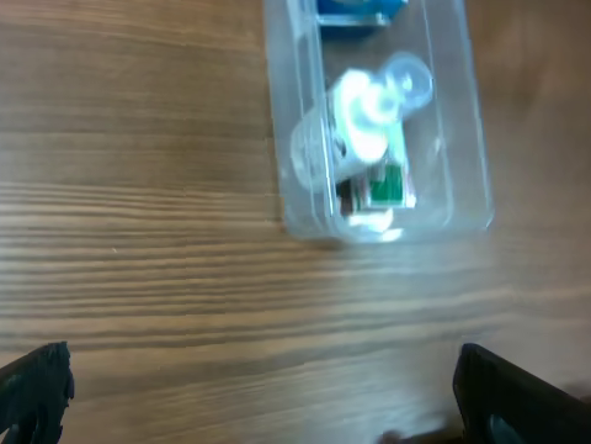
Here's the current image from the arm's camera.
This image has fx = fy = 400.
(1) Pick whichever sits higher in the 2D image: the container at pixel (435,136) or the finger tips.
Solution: In the 2D image, the container at pixel (435,136) appears higher than the finger tips.
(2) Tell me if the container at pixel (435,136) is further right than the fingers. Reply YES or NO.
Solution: YES
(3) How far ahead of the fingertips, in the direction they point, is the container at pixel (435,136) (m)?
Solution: Counting only the direction the gripper points, the container at pixel (435,136) is ahead of the jaw tips by 0.257 m.
